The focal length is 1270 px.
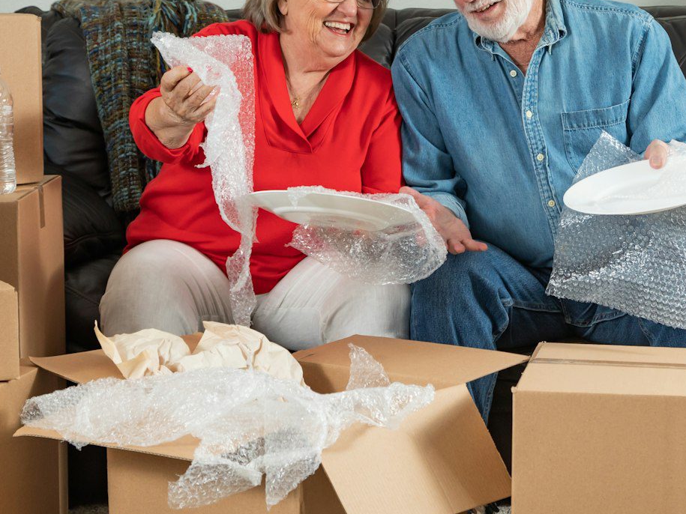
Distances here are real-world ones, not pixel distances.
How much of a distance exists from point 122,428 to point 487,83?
0.95m

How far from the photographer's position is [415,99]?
225 centimetres

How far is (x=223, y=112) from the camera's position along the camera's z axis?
6.70 feet

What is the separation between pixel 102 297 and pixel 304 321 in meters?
0.37

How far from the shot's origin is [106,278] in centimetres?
235

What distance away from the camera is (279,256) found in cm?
227

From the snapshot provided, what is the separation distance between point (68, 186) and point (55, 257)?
0.42m

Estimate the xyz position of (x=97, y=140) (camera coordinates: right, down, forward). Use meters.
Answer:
(-0.50, -0.24, 2.71)

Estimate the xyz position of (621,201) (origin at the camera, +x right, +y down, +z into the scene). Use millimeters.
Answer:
(412, -82, 1850)

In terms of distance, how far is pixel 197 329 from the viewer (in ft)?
7.06

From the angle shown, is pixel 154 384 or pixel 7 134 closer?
pixel 154 384

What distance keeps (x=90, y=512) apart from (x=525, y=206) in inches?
36.7

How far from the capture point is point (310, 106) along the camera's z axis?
7.39 feet

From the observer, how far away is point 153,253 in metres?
2.19

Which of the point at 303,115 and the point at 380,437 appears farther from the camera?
the point at 303,115

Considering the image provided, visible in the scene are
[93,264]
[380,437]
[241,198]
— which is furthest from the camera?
[93,264]

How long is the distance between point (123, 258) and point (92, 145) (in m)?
0.55

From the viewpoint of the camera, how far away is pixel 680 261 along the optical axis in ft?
6.33

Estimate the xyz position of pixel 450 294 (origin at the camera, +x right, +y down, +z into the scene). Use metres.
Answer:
(0.18, 0.06, 2.10)

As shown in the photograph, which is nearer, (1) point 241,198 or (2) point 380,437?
(2) point 380,437

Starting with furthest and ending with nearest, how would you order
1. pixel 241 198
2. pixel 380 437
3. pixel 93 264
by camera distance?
1. pixel 93 264
2. pixel 241 198
3. pixel 380 437

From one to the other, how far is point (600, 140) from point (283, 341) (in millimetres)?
630

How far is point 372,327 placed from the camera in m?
2.12
